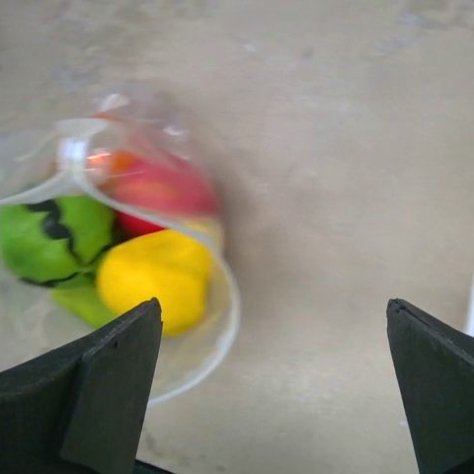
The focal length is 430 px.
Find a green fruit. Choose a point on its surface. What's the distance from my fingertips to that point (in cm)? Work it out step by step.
Where the fingertips would meet: at (274, 318), depth ≈ 14.8 cm
Green fruit: at (54, 234), depth ≈ 27.2 cm
Forward = object depth − fingertip depth = 27.2 − 14.8 = 12.4 cm
Right of the fingertips ≈ -14.2 cm
Down from the fingertips ≈ -3.1 cm
Total distance = √(forward² + right² + down²) = √(12.4² + (-14.2)² + (-3.1)²) = 19.1 cm
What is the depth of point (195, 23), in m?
0.377
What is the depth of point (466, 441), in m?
0.086
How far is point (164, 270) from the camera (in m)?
0.273
